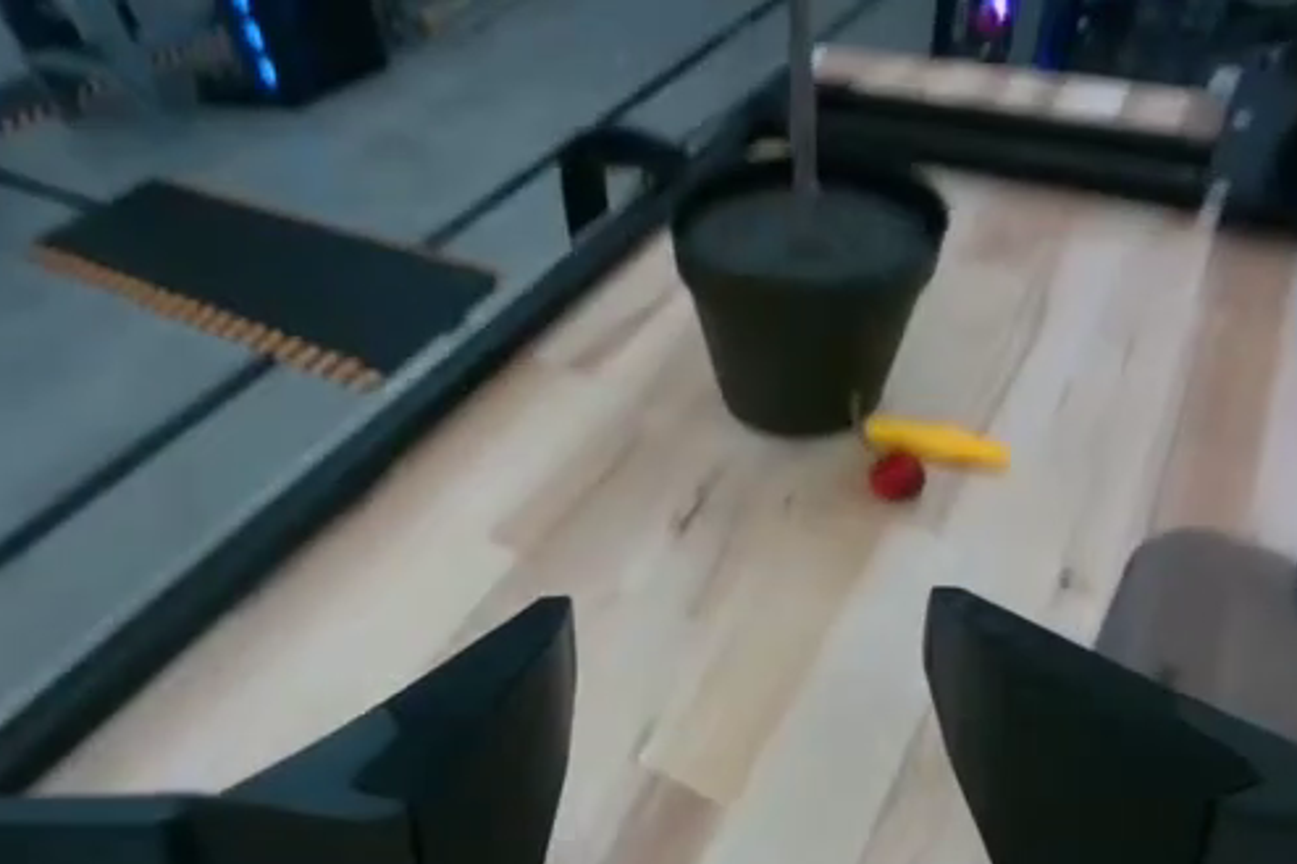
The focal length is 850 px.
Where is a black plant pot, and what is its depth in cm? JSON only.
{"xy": [809, 300], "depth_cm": 34.3}
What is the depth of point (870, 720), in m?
0.313
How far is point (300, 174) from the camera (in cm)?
285.4
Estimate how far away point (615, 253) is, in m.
0.552
